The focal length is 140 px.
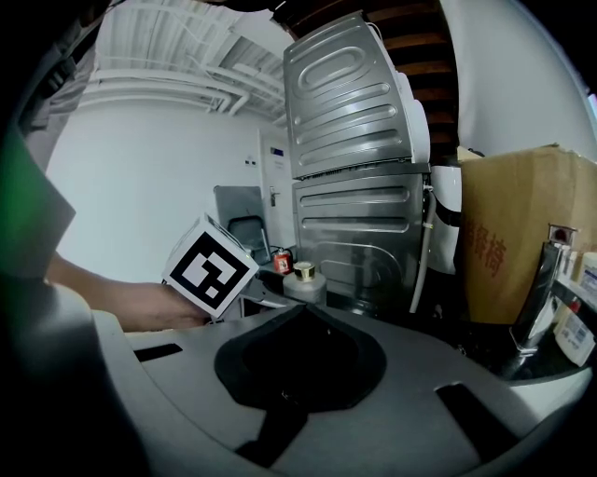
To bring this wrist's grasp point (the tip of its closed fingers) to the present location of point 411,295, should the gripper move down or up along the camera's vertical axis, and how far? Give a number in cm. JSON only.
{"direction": "down", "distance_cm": 14.3}

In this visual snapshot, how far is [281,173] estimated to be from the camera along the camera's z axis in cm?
228.1

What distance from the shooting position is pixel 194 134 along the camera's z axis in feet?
3.922

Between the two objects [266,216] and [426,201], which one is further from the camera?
[266,216]

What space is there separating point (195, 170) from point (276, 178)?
1235 millimetres

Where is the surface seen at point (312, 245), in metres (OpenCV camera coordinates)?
(0.040, 0.033, 0.607)

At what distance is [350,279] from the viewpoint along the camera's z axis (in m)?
0.526

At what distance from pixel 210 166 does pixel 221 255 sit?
6.229ft

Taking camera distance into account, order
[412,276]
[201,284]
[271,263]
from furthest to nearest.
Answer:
[271,263]
[412,276]
[201,284]

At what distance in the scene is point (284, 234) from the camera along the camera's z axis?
2448 mm

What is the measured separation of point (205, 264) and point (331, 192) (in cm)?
47.5

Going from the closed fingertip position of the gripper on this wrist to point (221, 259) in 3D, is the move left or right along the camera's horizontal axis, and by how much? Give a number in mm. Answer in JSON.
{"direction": "left", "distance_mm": 61}

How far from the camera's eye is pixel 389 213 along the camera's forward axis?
1.284 feet

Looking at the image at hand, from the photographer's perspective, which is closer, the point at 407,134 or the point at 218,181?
the point at 407,134

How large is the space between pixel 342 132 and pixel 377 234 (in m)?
0.367

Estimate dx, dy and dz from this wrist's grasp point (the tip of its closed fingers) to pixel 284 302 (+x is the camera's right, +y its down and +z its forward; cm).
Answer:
(-1.5, 2.2, 4.9)

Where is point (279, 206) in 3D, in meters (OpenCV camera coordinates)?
(-0.396, -0.535, 2.326)

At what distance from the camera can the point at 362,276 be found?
49.1 cm

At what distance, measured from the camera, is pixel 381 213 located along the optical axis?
1.337 feet

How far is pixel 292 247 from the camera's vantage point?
8.353 ft

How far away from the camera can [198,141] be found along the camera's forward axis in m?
1.249

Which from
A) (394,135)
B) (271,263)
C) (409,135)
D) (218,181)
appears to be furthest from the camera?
(271,263)

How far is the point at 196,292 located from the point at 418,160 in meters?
0.608

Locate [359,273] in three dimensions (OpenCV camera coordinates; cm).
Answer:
(21.1, 13.2, 49.7)

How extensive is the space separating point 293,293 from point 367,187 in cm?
39.4

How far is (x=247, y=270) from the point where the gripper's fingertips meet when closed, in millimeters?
49

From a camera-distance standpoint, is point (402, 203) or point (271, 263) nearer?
point (402, 203)
